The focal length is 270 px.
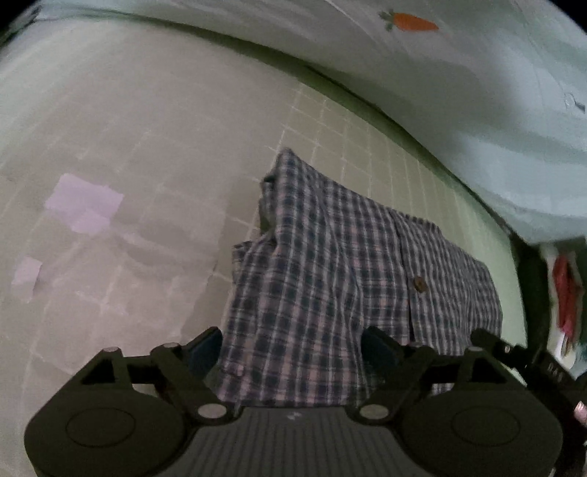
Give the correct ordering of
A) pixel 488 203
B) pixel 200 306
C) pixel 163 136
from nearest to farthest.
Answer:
pixel 200 306, pixel 163 136, pixel 488 203

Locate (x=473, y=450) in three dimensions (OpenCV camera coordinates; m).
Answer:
(0.038, 0.039, 0.039)

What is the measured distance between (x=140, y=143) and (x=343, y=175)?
244 millimetres

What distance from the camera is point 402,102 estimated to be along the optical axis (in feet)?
1.127

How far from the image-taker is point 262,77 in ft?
1.126

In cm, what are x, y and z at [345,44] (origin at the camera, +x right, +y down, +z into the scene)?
(6.6, -28.5, 26.4)

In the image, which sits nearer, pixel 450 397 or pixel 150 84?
pixel 450 397

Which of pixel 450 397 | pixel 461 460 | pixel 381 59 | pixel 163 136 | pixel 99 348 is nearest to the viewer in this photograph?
pixel 461 460

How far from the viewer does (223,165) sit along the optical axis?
0.832 ft

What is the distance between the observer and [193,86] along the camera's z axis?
0.898ft

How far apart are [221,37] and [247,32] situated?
139 mm

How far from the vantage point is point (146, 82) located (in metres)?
0.243

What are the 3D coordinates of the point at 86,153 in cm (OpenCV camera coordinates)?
(-19.3, -10.5, 18.6)

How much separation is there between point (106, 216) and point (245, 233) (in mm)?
122

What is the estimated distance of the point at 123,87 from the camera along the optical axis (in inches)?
8.87

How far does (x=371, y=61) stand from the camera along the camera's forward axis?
28.0 centimetres

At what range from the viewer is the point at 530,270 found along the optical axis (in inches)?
20.19

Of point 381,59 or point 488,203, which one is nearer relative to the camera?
point 381,59

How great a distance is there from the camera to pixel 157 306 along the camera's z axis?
7.19 inches

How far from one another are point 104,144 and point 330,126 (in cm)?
30.4

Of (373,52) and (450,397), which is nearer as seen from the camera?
(450,397)

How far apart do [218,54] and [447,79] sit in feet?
1.118

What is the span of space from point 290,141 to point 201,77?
15.5 cm
